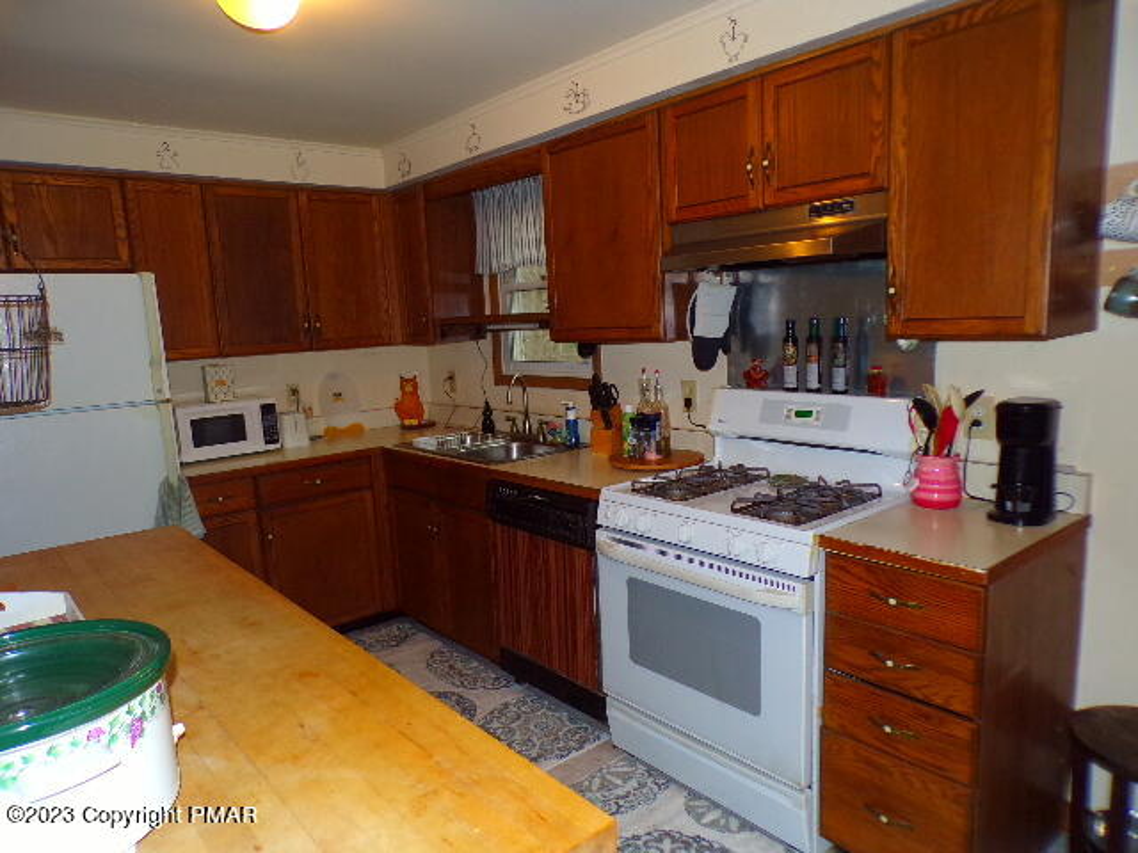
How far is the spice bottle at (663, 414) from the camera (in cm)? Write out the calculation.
Edge pixels: (657, 370), (668, 457)
Real span ~ 32.3 cm
Apparent span = sqrt((668 - 657)**2 + (457 - 370)**2) = 88 px
Focal length ~ 790 px
Distance from the camera = focal length * real span / apparent span = 790 * 32.3 / 88 = 290.0 cm
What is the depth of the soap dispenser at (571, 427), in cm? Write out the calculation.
Edge pixels: (570, 401), (572, 448)
Real span ~ 19.7 cm
Apparent span = sqrt((572 - 570)**2 + (448 - 401)**2) = 47 px
Distance from the camera = focal length * real span / apparent span = 790 * 19.7 / 47 = 331.1 cm
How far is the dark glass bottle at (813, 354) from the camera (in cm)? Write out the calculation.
Edge pixels: (813, 316), (813, 392)
Real span ~ 24.0 cm
Apparent span = 392 - 316 = 76 px
Distance from the camera = focal length * real span / apparent span = 790 * 24.0 / 76 = 249.5 cm
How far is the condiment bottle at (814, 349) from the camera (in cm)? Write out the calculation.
Edge pixels: (813, 316), (813, 392)
Real span ~ 23.9 cm
Apparent span = 392 - 316 = 76 px
Distance from the camera = focal length * real span / apparent span = 790 * 23.9 / 76 = 248.4 cm
